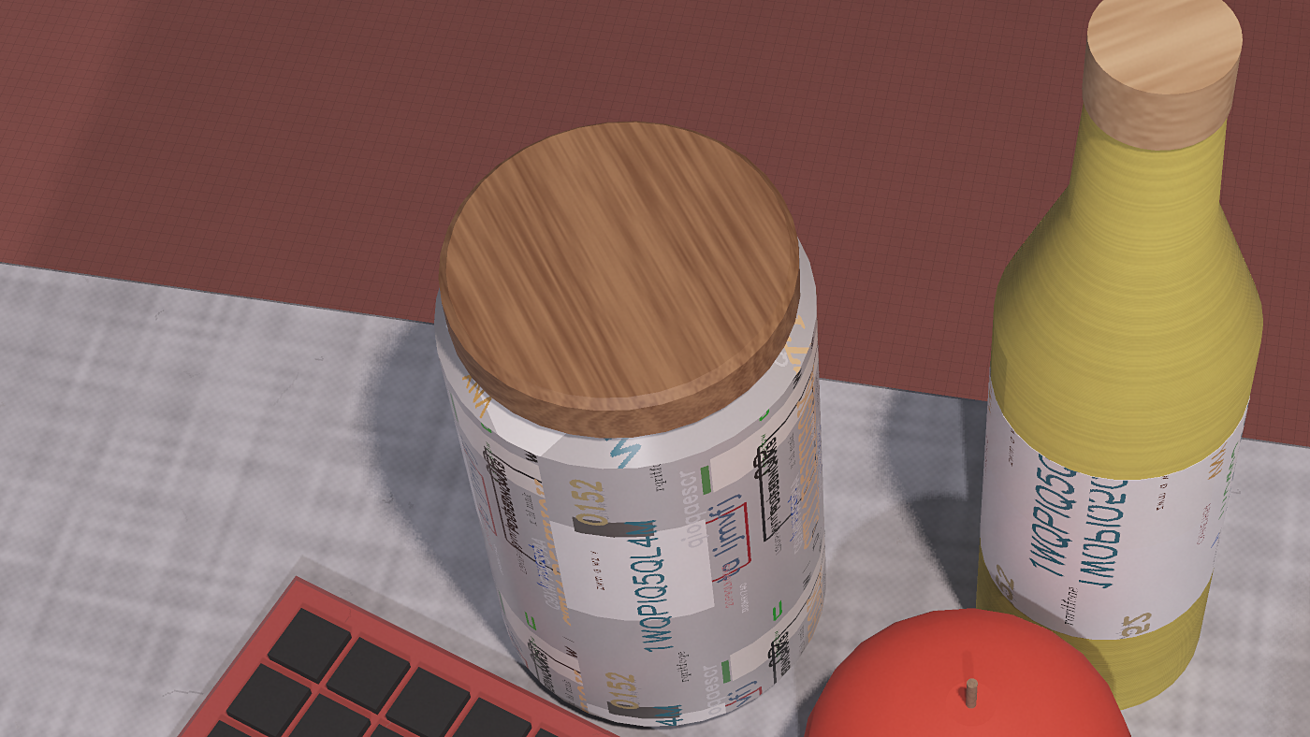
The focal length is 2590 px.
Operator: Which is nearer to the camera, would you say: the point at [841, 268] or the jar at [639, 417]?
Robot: That would be the jar at [639, 417].
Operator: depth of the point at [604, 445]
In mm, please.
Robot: Around 576 mm.
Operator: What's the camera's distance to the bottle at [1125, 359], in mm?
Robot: The depth is 557 mm.
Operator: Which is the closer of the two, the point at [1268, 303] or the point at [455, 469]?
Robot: The closer one is the point at [455, 469].
